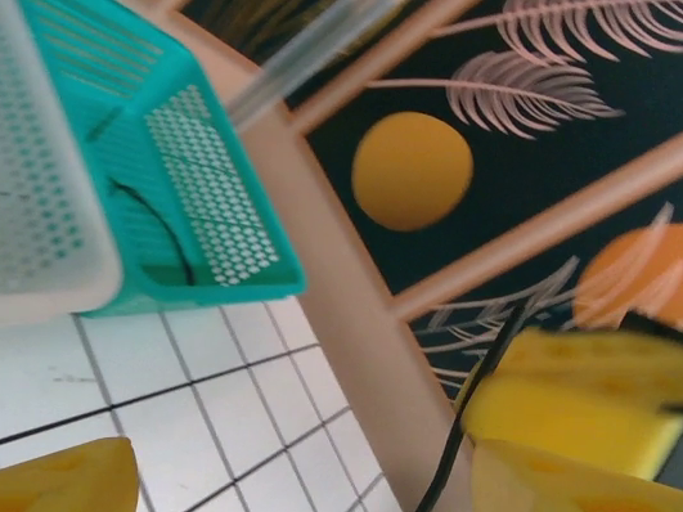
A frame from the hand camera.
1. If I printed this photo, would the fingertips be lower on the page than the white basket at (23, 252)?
Yes.
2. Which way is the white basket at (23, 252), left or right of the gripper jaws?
Looks like left.
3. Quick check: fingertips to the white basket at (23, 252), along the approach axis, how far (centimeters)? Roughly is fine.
The white basket at (23, 252): 25 cm.
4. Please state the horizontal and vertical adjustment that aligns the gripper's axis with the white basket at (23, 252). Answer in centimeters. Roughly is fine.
Go 19 cm left and 7 cm down.
